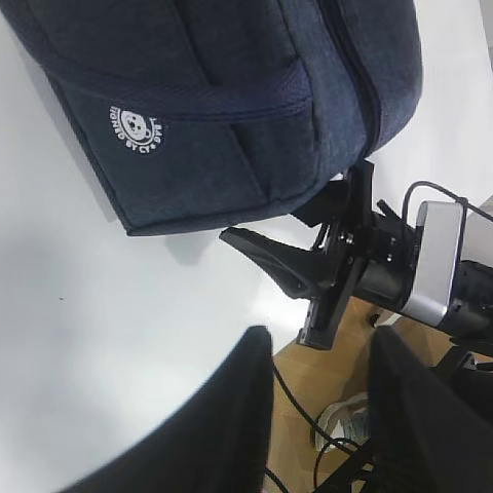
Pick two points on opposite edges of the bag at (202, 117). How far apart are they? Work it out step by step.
Real size ≈ 20.5 cm
Edge pixels: (69, 117), (410, 117)
Size in pixels = 410 − 69 = 341 px
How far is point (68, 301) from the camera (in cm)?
32.2
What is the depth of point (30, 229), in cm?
30.6
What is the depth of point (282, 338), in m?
0.468
